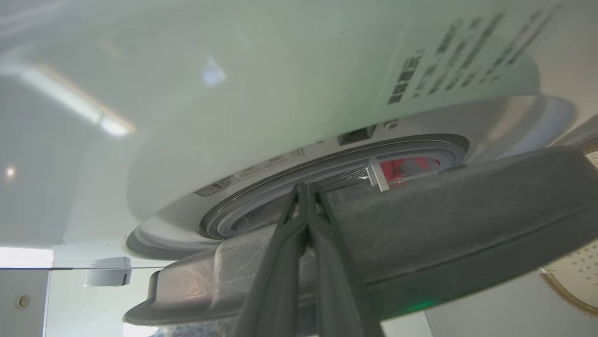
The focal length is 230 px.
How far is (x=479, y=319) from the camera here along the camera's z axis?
2.219ft

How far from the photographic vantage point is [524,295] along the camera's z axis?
0.505 m

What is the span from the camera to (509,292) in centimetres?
54.9
